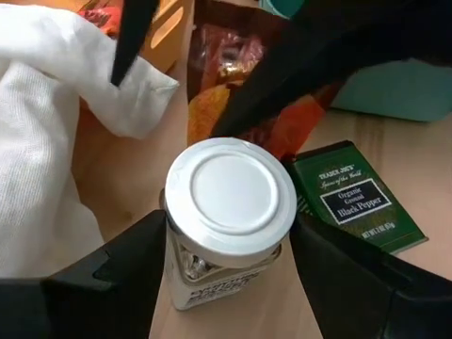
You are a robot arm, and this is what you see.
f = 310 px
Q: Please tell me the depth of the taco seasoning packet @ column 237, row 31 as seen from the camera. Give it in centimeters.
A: 14.0 centimeters.
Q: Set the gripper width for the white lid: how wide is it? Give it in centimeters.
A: 4.4 centimeters.
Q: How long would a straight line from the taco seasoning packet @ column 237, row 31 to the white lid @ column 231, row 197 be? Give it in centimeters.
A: 8.3 centimeters.
